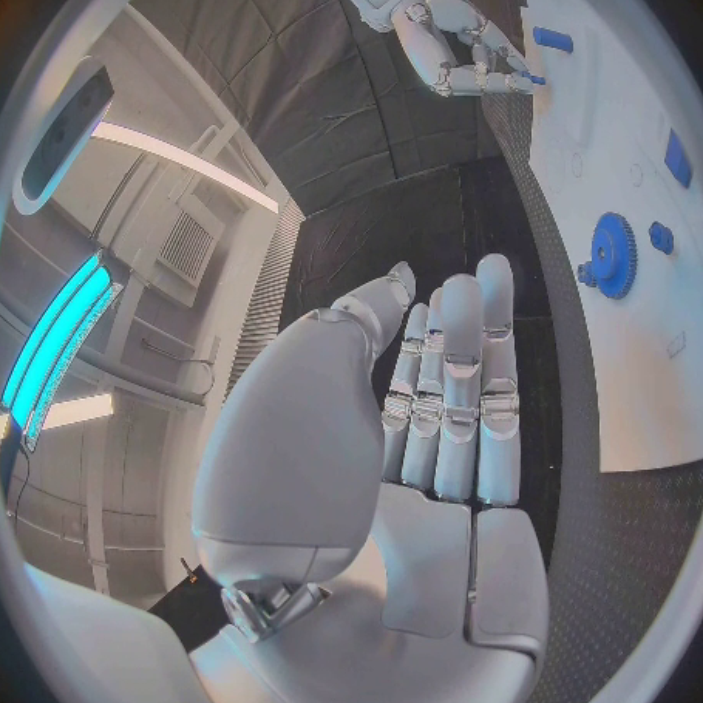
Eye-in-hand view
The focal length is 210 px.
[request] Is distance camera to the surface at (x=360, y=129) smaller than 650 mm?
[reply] Nope
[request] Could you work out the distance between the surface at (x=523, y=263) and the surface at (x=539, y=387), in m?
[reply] ~0.367 m
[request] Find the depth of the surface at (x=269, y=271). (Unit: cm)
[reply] That's 140.7 cm.
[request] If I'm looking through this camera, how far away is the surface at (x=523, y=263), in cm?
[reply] Close to 58.7 cm.
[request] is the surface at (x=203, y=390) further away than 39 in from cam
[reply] Yep
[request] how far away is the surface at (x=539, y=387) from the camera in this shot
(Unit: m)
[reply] Estimated at 0.492 m.
